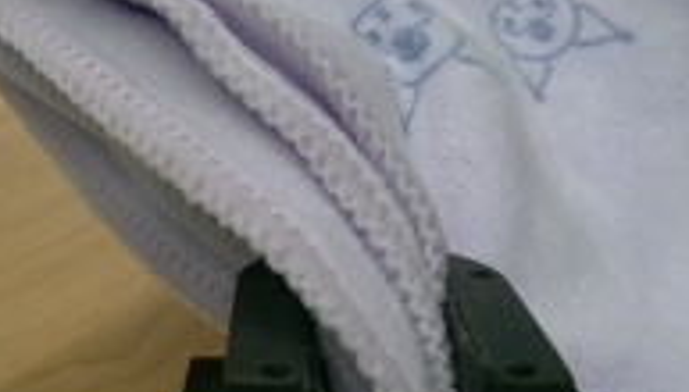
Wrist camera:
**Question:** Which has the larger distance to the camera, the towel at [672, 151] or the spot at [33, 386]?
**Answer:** spot at [33, 386]

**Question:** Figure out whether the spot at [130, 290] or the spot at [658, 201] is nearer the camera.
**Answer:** spot at [658, 201]

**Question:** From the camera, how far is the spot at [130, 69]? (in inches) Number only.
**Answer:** 3.7

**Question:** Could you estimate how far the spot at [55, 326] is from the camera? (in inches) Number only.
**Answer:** 10.2

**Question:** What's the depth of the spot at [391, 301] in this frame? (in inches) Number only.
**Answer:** 3.5

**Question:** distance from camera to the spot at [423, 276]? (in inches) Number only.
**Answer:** 3.7

